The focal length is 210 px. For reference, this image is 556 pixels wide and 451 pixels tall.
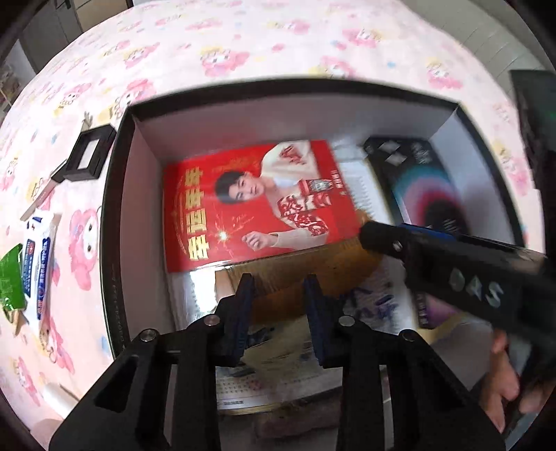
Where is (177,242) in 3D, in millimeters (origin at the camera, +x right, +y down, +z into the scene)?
(-78, 13, 154)

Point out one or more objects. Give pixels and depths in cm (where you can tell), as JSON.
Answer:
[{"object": "person", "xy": [246, 187], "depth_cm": 16.8}, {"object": "green packet", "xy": [10, 277]}, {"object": "black-rimmed box", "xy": [117, 194]}]

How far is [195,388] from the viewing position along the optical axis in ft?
0.15

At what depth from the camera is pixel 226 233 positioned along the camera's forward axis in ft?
0.52

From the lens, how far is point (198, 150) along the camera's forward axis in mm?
171

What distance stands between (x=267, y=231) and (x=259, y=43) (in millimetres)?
372

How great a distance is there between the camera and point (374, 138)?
194 mm

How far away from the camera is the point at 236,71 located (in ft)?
0.86

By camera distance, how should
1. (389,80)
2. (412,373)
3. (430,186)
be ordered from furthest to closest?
(389,80) → (430,186) → (412,373)

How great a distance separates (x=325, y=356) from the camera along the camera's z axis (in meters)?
0.06

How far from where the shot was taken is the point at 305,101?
144 mm

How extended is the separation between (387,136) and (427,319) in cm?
19.0

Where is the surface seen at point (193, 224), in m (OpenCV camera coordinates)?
(-0.065, -0.001, 0.158)

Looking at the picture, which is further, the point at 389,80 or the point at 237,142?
the point at 389,80

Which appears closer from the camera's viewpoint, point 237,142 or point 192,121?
point 192,121

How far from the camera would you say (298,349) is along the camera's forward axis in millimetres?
137

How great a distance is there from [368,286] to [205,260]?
129 mm

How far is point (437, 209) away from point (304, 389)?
20.8 cm
